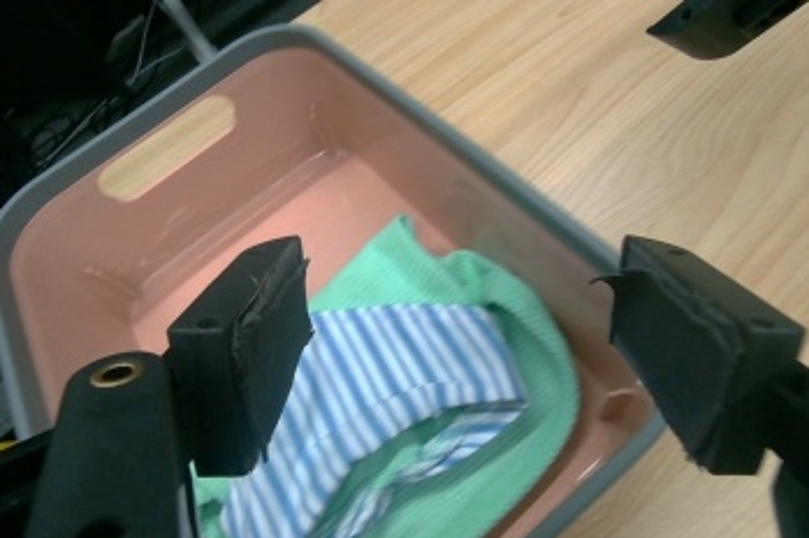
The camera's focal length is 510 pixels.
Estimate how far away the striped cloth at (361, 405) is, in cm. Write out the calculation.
Real span ≈ 13.5 cm
Edges: (227, 503), (488, 314)
Span in the image = sqrt((488 - 227)^2 + (503 - 314)^2) = 322 px
Depth = focal length * real span / span in the image = 510 * 13.5 / 322 = 21.4 cm
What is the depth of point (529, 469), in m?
0.206
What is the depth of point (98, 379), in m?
0.070
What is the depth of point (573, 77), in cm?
32.1
